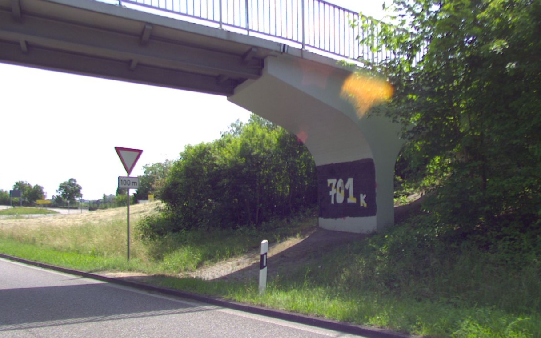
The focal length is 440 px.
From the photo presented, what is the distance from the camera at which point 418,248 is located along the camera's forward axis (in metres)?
9.01

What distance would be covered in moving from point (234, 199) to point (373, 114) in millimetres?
5947

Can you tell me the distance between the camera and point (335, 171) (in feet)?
42.7

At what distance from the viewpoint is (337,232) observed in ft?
41.8

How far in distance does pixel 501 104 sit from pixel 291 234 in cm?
697

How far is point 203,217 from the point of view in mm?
16244

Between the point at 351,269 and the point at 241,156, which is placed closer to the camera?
the point at 351,269

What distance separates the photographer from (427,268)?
26.6 feet

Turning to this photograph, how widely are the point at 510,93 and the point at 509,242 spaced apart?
2.74 meters

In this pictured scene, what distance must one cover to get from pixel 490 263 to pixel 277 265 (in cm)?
489

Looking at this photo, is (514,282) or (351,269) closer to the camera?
(514,282)

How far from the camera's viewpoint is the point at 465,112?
408 inches

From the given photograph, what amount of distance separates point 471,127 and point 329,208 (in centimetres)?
507

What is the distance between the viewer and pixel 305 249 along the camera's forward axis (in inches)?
461

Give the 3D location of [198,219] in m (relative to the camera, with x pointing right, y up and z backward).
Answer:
(-2.61, -1.77, -16.04)

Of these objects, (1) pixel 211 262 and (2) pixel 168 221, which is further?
(2) pixel 168 221

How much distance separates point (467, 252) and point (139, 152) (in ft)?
28.7

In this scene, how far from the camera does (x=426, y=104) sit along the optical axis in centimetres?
868

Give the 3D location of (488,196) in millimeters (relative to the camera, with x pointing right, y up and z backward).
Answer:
(4307, -534, -8634)

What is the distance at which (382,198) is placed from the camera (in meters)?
11.4

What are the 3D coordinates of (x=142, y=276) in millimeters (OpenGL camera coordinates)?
(-3046, -2502, -10515)

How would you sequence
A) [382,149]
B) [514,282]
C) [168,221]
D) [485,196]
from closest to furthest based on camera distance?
[514,282] → [485,196] → [382,149] → [168,221]

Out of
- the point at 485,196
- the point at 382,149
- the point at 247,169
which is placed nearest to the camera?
the point at 485,196
